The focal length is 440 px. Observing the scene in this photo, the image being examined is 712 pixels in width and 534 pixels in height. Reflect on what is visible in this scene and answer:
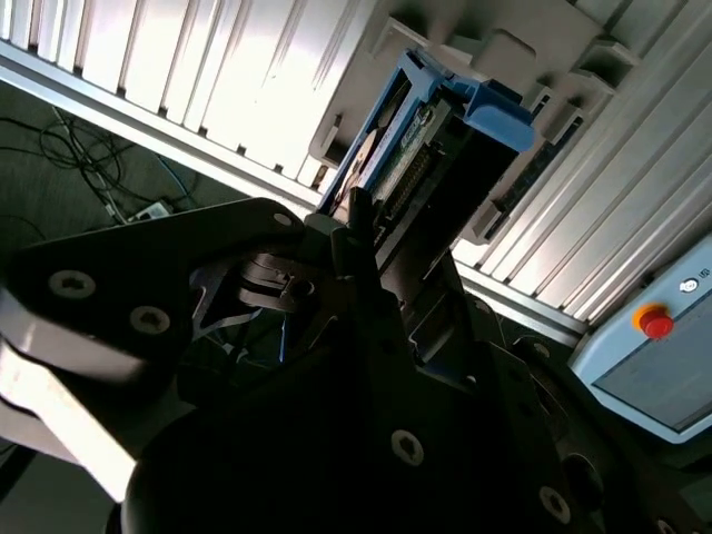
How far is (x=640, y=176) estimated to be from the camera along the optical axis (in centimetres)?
43.4

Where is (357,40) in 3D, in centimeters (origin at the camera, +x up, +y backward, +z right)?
(19.5, -38.1, 0.3)

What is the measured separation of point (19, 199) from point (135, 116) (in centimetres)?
127.4

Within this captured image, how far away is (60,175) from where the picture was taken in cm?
133.4

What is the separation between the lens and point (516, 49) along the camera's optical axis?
0.249 m

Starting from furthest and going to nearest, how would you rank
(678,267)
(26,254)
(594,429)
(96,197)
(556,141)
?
(96,197) > (678,267) > (556,141) > (594,429) > (26,254)

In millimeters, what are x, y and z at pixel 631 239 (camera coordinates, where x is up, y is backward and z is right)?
(27, -469, 298)

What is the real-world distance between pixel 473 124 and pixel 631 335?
0.482 meters

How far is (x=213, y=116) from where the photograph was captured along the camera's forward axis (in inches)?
16.41

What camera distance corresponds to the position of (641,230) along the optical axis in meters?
0.464

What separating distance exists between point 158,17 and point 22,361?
0.402 meters

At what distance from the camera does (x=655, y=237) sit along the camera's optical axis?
1.532ft

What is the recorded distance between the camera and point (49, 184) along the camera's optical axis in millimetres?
1347

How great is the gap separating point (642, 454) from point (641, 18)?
1.334 feet

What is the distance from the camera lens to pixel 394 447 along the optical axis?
0.067 m

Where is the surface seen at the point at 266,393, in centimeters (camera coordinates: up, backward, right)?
(-2.2, -7.4, -1.5)

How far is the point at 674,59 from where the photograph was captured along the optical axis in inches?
15.03

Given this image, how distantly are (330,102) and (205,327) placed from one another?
13.63 inches

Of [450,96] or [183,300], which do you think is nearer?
[183,300]

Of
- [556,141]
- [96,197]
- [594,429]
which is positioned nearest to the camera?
[594,429]

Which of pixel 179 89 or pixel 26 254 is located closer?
pixel 26 254

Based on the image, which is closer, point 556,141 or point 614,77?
point 614,77
